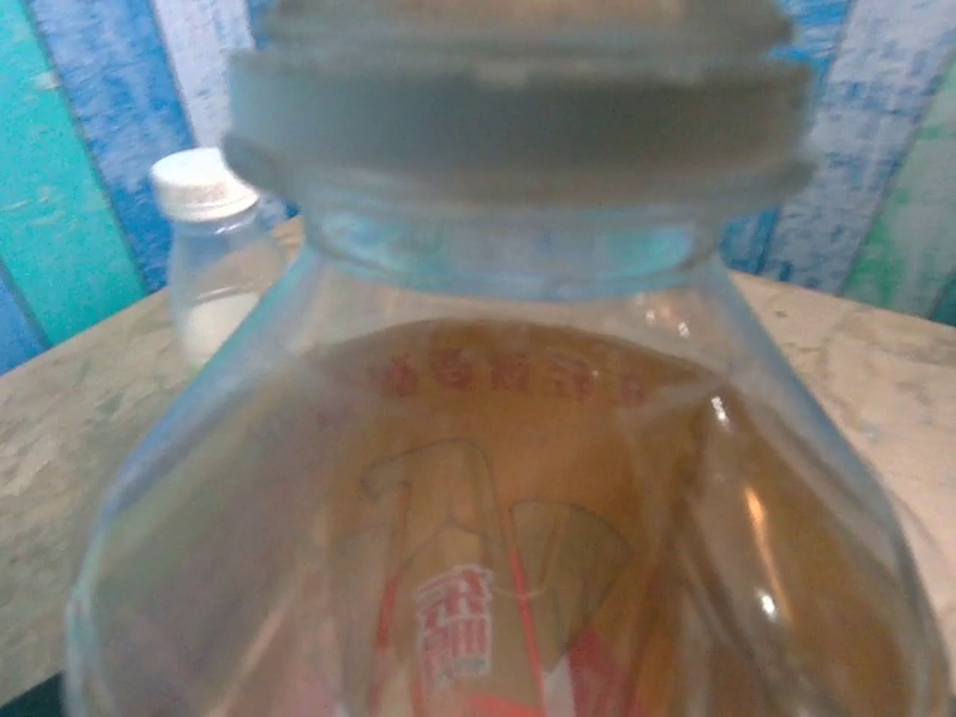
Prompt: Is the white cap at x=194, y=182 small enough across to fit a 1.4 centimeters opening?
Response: no

